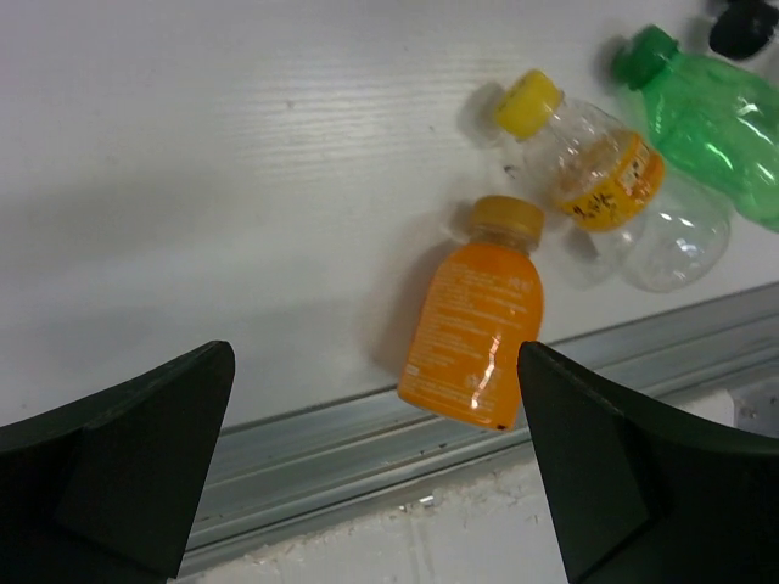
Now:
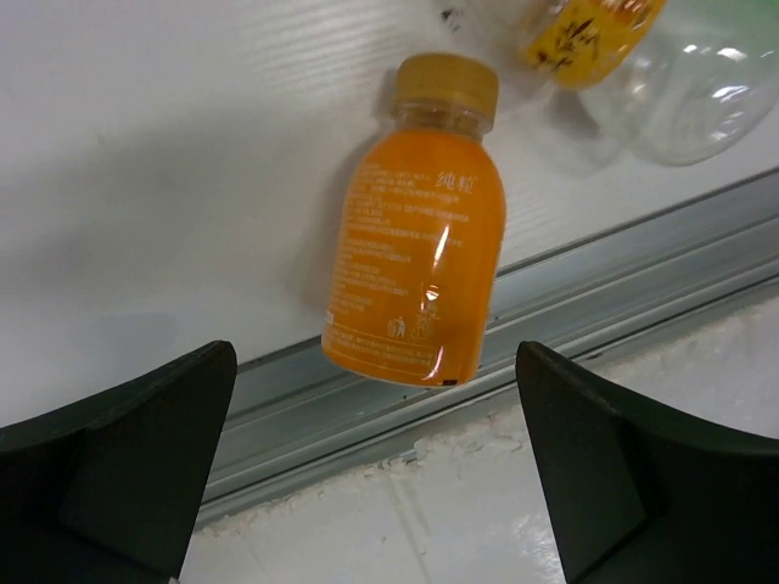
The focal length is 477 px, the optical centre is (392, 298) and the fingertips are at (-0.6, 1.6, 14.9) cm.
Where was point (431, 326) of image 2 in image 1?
[495, 383]
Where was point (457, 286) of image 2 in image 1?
[514, 356]
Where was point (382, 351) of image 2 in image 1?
[459, 397]
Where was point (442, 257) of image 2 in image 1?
[507, 334]
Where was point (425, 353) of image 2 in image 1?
[490, 402]
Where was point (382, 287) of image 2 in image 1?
[463, 351]
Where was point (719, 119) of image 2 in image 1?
[682, 266]
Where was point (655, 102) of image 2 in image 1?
[635, 245]
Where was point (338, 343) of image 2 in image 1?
[423, 389]
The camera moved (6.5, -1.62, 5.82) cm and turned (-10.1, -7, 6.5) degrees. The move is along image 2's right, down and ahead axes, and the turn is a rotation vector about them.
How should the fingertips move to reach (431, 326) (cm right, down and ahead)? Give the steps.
In image 1: (495, 383)
Lens distortion: small
Without the rotation = (495, 383) rotated by (10.1, 7, -6.5) degrees = (561, 284)
Shift in x = 561 − 431 = 130 px
Pixels from centre = 561 − 392 = 169 px
Depth = (focal length × move right − pixels from centre × move ahead) ÷ shift = (477 × 6.5 − 169 × 5.82) ÷ 130 = (3100.5 − 983.58) ÷ 130 = 2116.92 ÷ 130 = 16.3 cm
Right of the camera = (x − centre x) × depth ÷ focal length = (431 − 392) × 16.3 ÷ 477 = 1.3 cm
Down from the camera = (y − centre y) × depth ÷ focal length = (326 − 298) × 16.3 ÷ 477 = 1.0 cm
Offset = (right, down, depth) − fingertips = (1.3, 1.0, 16.3) − (-0.6, 1.6, 14.9) = (1.9, -0.6, 1.4) cm
Would the fingertips close on that exact spot? maybe
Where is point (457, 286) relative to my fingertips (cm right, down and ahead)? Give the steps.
In image 1: (514, 356)
Lens distortion: small
Without the rotation = (514, 356) rotated by (10.1, 7, -6.5) degrees = (579, 254)
Shift in x = 579 − 457 = 122 px
Pixels from centre = 579 − 392 = 187 px
Depth = (focal length × move right − pixels from centre × move ahead) ÷ shift = (477 × 6.5 − 187 × 5.82) ÷ 122 = (3100.5 − 1088.34) ÷ 122 = 2012.16 ÷ 122 = 16.5 cm
Right of the camera = (x − centre x) × depth ÷ focal length = (457 − 392) × 16.5 ÷ 477 = 2.2 cm
Down from the camera = (y − centre y) × depth ÷ focal length = (286 − 298) × 16.5 ÷ 477 = -0.4 cm
Offset = (right, down, depth) − fingertips = (2.2, -0.4, 16.5) − (-0.6, 1.6, 14.9) = (2.8, -2.0, 1.6) cm
Would the fingertips close on that exact spot? no
